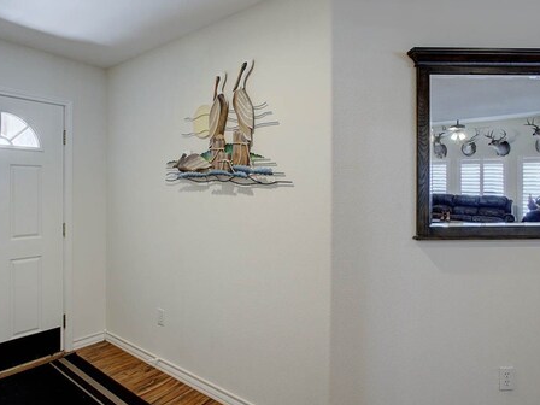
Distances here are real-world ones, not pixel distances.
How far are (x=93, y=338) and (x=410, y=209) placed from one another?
8.91ft

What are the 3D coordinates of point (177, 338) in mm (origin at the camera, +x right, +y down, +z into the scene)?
(-661, 959, 2619)

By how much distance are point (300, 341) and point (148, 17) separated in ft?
6.91

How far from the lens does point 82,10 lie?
6.83ft

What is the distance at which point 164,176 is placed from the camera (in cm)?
267

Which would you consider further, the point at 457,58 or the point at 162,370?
the point at 162,370

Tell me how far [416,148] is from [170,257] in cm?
175

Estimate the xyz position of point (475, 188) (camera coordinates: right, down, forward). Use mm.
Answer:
(1004, -72, 1926)

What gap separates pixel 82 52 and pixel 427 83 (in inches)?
95.4

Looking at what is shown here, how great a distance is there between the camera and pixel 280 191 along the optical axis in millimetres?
2078

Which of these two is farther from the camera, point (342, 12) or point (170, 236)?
point (170, 236)

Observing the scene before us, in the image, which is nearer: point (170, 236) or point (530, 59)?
point (530, 59)

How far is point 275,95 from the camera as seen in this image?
81.9 inches

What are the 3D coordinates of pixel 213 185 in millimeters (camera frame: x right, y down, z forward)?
(-367, -114, 2365)

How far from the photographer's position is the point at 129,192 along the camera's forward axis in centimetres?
293

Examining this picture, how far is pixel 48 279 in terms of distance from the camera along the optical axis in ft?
9.12

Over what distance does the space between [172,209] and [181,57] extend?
107 centimetres

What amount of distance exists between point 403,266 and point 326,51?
3.81ft

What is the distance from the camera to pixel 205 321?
2448 millimetres

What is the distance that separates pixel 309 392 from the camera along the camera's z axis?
2019mm

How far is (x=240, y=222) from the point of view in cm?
225
